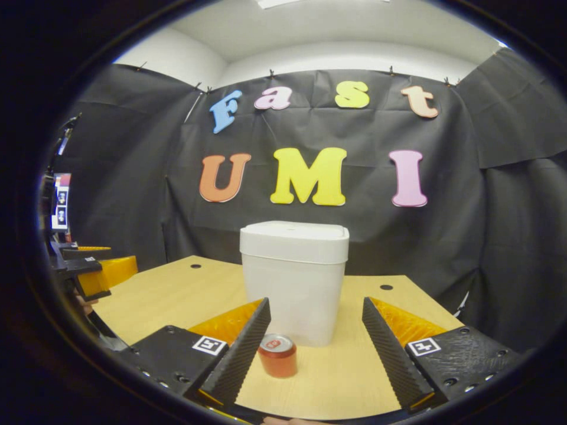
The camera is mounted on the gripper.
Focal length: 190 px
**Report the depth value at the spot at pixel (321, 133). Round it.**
roughly 85 cm

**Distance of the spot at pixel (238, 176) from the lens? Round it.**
roughly 95 cm

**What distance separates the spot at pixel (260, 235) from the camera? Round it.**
roughly 32 cm

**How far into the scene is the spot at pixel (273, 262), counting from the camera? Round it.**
roughly 32 cm

